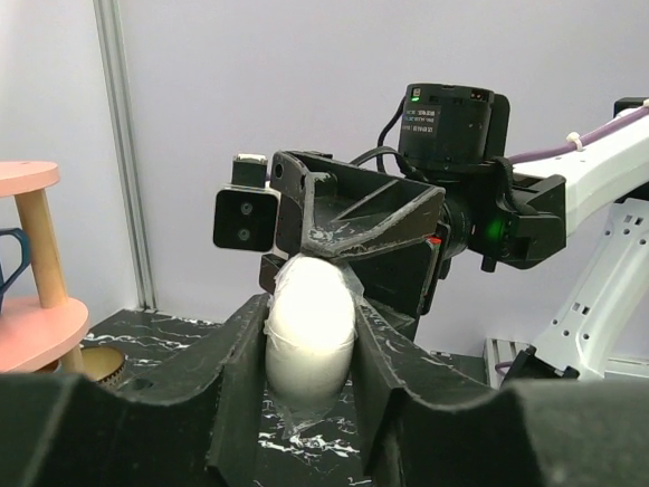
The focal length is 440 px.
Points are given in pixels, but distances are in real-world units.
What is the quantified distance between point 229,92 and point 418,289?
2.295 feet

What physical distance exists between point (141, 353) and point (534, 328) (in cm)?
70.6

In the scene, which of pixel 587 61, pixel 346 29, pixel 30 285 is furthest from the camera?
pixel 346 29

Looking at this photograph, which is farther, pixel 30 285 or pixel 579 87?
pixel 579 87

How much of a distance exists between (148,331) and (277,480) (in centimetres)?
45.9

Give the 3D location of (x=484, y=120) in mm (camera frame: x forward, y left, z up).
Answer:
(273, -99, 76)

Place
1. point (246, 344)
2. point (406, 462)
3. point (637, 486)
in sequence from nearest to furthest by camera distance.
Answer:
point (637, 486)
point (406, 462)
point (246, 344)

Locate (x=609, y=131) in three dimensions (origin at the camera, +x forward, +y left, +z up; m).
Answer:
(0.386, -0.249, 0.098)

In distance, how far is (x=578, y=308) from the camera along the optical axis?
1.479 feet

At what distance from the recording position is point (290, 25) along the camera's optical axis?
2.429 ft

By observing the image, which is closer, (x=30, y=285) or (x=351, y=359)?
(x=351, y=359)

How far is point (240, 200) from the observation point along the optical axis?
0.28 m

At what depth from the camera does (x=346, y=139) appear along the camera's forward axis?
0.77 m

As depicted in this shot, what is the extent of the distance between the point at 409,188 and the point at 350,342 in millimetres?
102

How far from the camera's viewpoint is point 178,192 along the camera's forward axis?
0.89 meters

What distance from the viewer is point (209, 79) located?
80.6 centimetres

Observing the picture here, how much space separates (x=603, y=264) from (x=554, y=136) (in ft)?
1.03

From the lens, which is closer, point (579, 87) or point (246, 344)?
point (246, 344)

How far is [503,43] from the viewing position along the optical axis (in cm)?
66.7

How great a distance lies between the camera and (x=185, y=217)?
0.91 m

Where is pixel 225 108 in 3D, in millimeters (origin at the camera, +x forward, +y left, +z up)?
(814, 187, 252)

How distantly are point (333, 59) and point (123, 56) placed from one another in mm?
421

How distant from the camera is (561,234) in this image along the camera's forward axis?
0.31 m
